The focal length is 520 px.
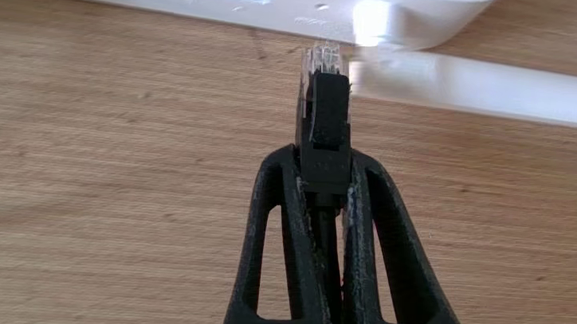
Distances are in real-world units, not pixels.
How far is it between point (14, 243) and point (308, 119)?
0.300 feet

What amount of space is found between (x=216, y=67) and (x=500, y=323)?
0.124m

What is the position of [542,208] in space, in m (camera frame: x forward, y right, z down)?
(0.181, 0.088, 0.016)

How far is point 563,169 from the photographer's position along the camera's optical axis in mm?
186

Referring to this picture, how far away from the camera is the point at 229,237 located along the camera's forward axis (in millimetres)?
152

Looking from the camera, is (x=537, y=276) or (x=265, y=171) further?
(x=537, y=276)

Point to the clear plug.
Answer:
(321, 60)

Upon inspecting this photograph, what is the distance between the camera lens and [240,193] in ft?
0.513

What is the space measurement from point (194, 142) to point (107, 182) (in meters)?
0.028

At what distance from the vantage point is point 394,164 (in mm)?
172

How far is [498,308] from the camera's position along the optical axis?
6.69 inches

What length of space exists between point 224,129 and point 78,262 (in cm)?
5.8

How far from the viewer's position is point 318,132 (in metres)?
0.114

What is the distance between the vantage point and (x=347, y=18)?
0.161 meters

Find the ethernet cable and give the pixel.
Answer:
[327, 124]

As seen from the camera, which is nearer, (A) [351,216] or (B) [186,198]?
(A) [351,216]

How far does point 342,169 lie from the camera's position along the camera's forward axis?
4.45 inches

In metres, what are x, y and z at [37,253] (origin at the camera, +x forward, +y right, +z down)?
(0.143, -0.071, 0.026)
